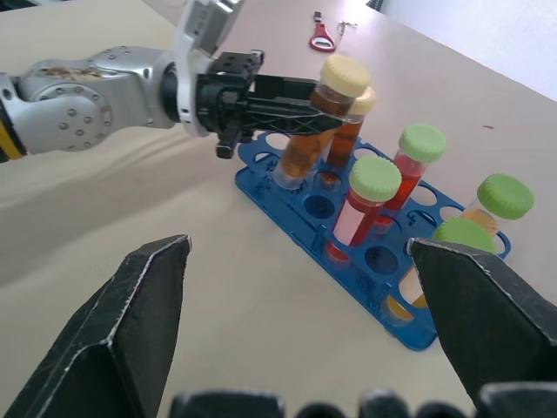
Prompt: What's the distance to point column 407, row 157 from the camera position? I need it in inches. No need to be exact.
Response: Approximately 11 inches

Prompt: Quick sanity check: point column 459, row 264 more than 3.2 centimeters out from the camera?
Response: Yes

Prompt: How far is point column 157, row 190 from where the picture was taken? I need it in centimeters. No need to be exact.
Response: Approximately 35 centimeters

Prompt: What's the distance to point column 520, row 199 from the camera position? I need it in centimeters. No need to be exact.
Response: Approximately 23 centimeters

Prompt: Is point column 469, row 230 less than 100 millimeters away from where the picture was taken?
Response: No

